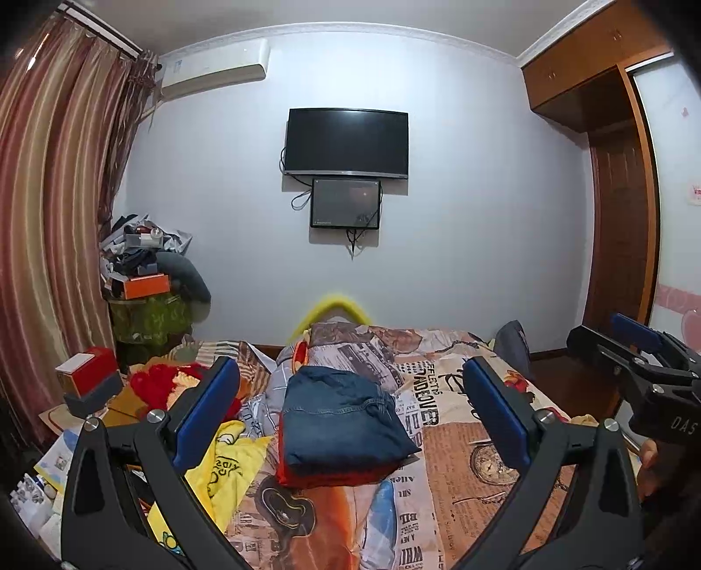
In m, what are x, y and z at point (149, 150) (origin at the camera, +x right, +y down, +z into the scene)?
(-1.517, -1.001, 1.416)

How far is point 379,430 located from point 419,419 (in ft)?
0.480

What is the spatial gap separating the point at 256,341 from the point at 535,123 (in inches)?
105.63

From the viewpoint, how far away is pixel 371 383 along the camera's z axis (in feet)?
1.911

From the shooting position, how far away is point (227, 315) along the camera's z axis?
5.433 feet

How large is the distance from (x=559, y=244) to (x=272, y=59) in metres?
2.577

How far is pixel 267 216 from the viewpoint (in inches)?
61.42

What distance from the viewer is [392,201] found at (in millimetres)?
1569

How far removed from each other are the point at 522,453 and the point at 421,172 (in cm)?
169.9

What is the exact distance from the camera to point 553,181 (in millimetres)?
1570

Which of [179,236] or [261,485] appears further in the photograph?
[179,236]

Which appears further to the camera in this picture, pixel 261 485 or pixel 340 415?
pixel 340 415

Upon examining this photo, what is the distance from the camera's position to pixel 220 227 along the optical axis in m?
1.555

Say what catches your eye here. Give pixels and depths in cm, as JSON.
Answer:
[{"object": "folded jeans", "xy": [346, 421], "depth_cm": 47.6}, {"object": "bed", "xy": [473, 491], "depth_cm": 31.0}, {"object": "red garment", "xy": [324, 478], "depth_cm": 40.0}]

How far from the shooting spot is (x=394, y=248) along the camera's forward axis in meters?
1.623

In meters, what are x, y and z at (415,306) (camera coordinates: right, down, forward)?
(0.416, 0.149, 1.696)

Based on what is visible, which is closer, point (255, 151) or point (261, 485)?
point (261, 485)

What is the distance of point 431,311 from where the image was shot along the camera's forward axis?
5.598 ft
